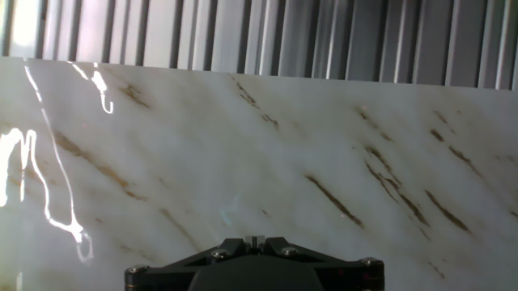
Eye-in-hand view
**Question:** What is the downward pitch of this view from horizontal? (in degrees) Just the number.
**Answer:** 90

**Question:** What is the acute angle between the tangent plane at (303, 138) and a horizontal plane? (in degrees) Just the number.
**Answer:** 0

